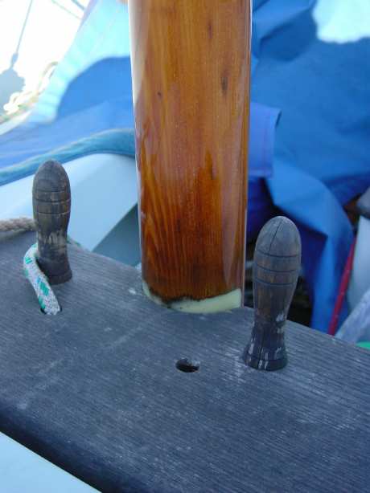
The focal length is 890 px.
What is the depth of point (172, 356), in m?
0.621
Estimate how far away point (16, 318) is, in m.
0.660
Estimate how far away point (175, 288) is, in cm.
66.9
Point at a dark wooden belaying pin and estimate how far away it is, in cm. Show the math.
Position in the image: (273, 291)
Edges: (264, 368), (281, 217)
Size in pixels = sqrt((281 - 264)**2 + (368 - 217)**2) = 152 px
Real size ~ 10.1 cm
Distance from the camera = focal length * real size / size in pixels = 890 * 10.1 / 152 = 59.1 cm
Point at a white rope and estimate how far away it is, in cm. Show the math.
Position in the image: (39, 283)
Edges: (27, 250), (53, 314)
Size in pixels = sqrt((53 - 27)**2 + (314 - 250)**2) = 69 px
Real size ~ 5.2 cm
Distance from the camera = focal length * real size / size in pixels = 890 * 5.2 / 69 = 67.1 cm
